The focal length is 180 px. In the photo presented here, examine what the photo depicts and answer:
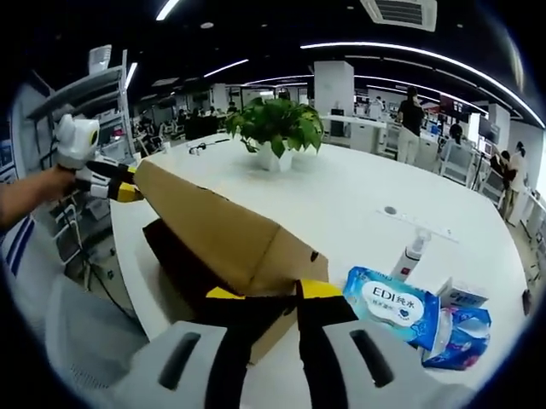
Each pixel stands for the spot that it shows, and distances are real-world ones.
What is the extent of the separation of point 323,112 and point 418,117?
12.477ft

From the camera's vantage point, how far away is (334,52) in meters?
3.631

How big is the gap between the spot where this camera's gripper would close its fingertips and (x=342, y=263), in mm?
226

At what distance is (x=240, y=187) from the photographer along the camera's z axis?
0.593 metres

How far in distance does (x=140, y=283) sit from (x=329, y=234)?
42.3cm

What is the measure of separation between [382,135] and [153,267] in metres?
3.474

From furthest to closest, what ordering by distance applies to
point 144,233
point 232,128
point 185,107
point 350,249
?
point 185,107 → point 232,128 → point 350,249 → point 144,233

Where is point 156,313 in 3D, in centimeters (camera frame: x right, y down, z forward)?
(-20.1, 19.2, 21.4)

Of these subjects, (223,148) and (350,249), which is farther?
(223,148)

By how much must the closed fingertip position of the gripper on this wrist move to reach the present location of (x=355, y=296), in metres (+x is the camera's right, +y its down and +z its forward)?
(0.100, 0.076, 0.076)

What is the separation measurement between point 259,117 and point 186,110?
6.308 meters

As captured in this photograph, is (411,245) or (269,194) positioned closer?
(411,245)

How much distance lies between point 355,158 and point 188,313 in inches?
36.39

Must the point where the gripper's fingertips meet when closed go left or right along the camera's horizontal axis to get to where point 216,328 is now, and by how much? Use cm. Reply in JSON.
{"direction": "left", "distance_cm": 3.4}

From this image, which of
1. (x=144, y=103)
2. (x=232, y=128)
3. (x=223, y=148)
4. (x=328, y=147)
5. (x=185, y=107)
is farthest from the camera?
(x=185, y=107)

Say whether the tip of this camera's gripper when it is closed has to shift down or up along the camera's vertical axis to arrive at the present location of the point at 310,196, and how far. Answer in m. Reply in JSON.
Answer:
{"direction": "up", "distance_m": 0.070}

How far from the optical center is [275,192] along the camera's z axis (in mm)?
560

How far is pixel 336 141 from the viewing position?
4.155m

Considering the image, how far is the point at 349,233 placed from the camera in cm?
37.9

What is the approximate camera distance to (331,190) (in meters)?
0.553

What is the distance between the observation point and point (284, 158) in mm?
690

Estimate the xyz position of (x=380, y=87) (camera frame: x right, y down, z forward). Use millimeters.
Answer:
(3718, -4009, 4549)

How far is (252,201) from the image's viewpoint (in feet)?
1.690

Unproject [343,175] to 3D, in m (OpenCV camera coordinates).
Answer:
(0.266, -0.098, 0.651)

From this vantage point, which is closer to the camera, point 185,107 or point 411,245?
point 411,245

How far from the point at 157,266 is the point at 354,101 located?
240.96 inches

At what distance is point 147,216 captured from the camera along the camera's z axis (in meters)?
0.466
